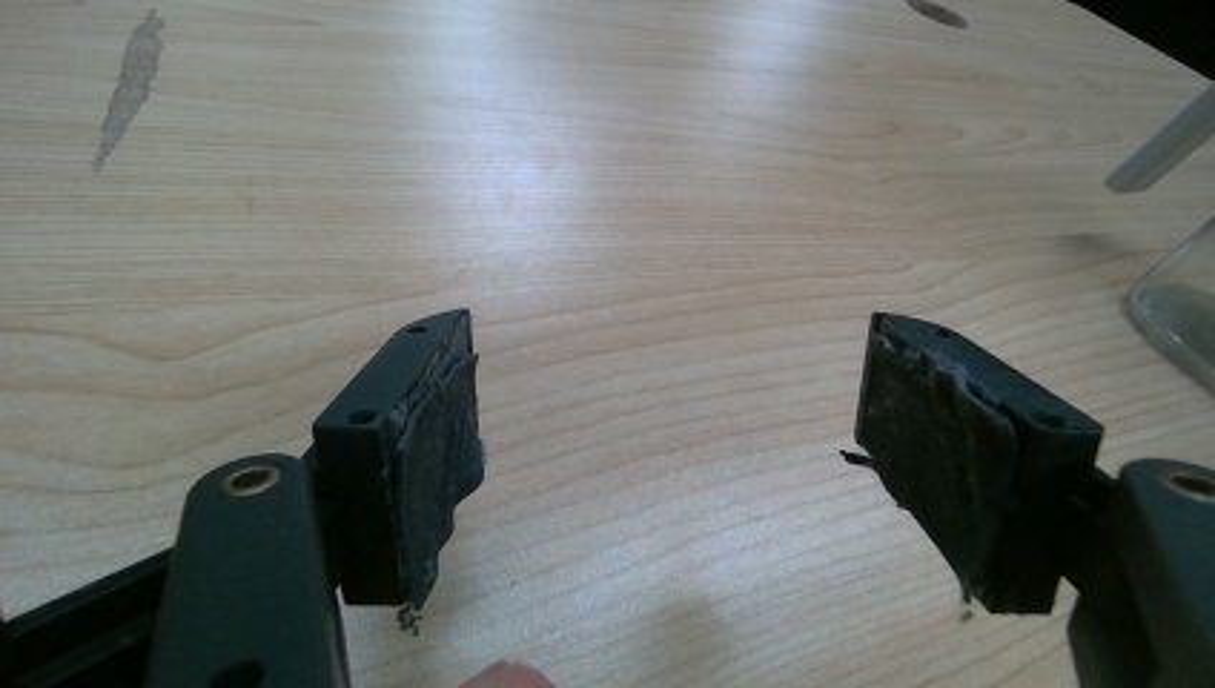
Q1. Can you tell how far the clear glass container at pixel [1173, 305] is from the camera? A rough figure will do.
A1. About 23 cm

